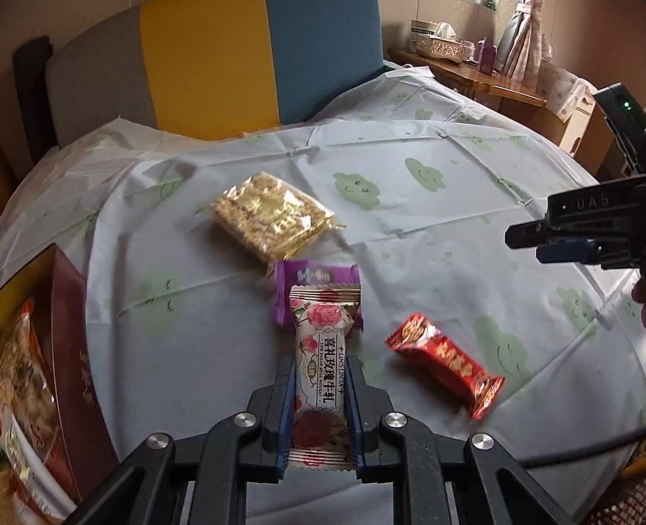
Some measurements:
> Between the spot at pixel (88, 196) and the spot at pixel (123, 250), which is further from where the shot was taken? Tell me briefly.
The spot at pixel (88, 196) is further.
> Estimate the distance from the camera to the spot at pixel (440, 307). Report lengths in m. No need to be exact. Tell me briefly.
About 0.20 metres from the camera.
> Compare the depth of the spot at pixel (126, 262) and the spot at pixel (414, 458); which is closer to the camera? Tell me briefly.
The spot at pixel (414, 458) sits closer.
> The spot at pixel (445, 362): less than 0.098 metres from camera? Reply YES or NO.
NO
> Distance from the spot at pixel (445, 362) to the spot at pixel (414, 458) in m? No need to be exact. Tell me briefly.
That's roughly 0.11 metres.
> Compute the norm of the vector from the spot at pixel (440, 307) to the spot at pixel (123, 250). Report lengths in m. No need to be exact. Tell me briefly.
My estimate is 0.29 metres.
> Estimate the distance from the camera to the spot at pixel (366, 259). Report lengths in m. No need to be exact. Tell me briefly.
Somewhere near 0.23 metres.
